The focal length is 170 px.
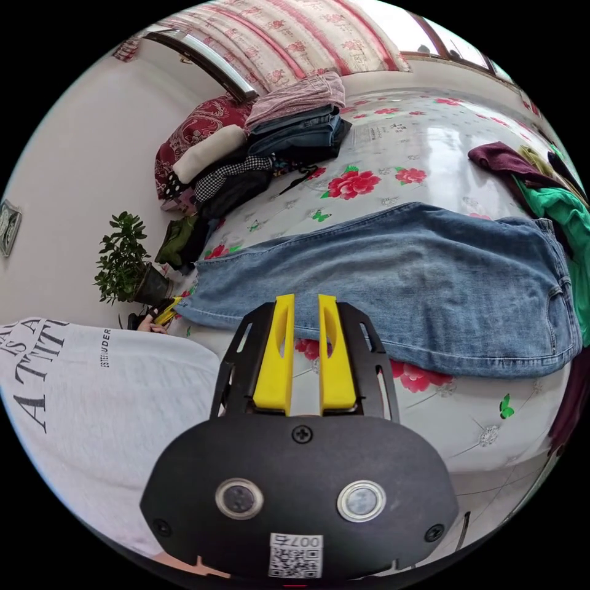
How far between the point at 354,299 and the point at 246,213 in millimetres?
769

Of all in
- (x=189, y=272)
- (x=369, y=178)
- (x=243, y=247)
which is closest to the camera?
(x=369, y=178)

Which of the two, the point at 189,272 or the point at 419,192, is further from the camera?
the point at 189,272

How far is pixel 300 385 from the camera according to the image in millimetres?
355

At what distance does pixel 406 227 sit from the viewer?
1.116ft

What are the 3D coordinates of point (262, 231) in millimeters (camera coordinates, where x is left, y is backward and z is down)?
(144, -678, -294)

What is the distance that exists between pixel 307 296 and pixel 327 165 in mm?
670

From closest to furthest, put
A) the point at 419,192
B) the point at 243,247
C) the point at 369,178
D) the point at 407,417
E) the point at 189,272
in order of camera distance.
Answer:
the point at 407,417, the point at 419,192, the point at 369,178, the point at 243,247, the point at 189,272

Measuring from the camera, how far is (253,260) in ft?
1.868

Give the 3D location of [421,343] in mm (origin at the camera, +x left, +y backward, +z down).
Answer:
(-230, -262, 77)

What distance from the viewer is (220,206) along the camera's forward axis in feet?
2.903

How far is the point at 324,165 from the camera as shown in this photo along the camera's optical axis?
66.5cm

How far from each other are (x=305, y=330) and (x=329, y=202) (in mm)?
454

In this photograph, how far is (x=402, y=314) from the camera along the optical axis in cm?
30.3

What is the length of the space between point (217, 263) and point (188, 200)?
0.978m

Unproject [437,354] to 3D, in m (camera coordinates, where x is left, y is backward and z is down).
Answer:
(-0.250, -0.236, 0.094)

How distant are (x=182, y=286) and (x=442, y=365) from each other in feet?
4.042

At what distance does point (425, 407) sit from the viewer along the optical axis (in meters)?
0.222

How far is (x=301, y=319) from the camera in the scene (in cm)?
40.2

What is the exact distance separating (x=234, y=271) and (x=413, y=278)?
0.561m

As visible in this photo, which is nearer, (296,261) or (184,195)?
(296,261)

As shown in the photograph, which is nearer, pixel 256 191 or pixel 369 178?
pixel 369 178

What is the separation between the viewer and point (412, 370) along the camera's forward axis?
0.262 meters
